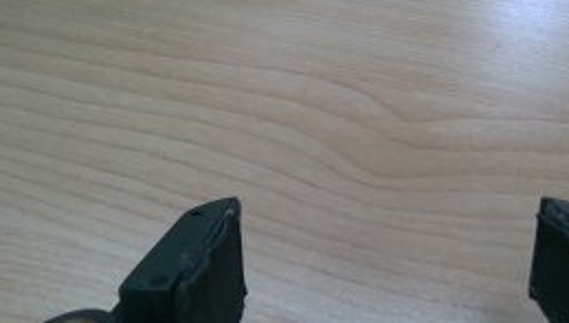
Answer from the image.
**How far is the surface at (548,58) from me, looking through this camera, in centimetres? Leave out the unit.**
16.5

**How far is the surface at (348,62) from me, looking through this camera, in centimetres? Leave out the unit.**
17.9

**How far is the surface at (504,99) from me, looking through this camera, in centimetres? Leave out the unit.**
15.5

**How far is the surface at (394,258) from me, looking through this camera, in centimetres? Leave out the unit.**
12.4

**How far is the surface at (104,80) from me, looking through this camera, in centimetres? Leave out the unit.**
19.2

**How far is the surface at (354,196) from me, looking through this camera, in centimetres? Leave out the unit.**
13.9

